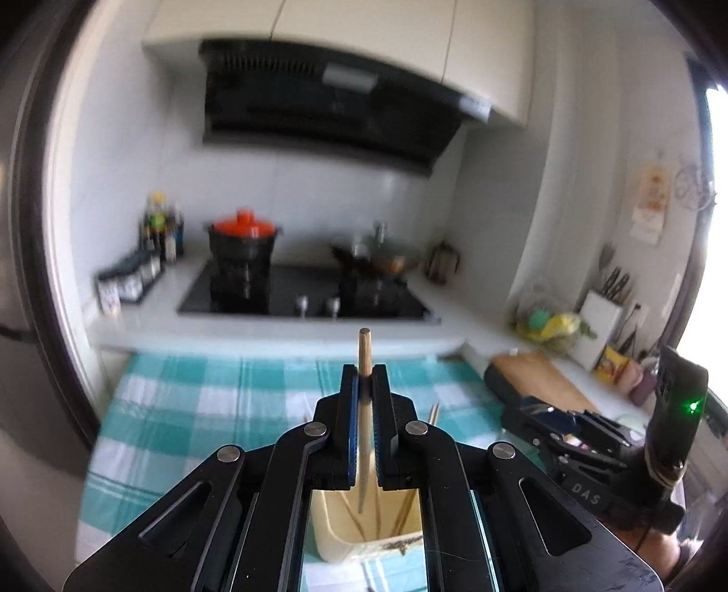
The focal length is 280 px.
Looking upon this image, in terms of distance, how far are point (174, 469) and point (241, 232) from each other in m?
0.600

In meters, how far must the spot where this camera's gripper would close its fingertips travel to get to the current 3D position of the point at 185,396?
0.498

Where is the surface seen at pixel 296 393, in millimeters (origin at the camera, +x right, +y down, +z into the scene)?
(-134, 189, 546)

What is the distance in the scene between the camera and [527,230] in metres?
0.817

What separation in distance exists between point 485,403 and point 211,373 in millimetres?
643

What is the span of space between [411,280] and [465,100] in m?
0.752

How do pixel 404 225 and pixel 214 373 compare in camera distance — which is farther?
pixel 404 225

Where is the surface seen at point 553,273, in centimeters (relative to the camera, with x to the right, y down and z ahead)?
(71.9, -10.4, 87.5)

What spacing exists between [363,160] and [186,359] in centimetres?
87.4

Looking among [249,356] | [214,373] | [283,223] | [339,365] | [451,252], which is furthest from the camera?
[451,252]

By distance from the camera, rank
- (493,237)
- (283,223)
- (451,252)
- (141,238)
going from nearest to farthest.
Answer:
1. (141,238)
2. (493,237)
3. (283,223)
4. (451,252)

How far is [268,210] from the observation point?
1.014 m

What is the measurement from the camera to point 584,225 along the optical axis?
74.0 cm

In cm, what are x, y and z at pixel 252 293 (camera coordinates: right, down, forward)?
(-32.1, -2.4, 78.4)

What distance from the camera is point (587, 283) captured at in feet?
2.502

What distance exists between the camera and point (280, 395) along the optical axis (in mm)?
532

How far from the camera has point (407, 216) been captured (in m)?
1.196

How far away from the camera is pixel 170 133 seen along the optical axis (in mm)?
740

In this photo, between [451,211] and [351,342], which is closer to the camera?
[351,342]

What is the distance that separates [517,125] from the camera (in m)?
0.776

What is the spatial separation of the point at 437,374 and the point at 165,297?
775 millimetres

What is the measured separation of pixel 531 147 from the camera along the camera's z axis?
0.752 metres

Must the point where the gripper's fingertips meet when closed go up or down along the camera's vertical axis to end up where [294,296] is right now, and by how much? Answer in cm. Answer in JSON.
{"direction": "up", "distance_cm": 5.1}

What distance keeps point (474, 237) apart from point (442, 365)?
606mm

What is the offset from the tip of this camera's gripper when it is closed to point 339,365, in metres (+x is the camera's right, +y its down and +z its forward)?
(-0.053, 0.118, 0.527)

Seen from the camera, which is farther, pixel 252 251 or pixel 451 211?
pixel 451 211

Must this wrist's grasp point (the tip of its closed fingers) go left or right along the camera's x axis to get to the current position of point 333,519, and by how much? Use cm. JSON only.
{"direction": "left", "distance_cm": 3.6}
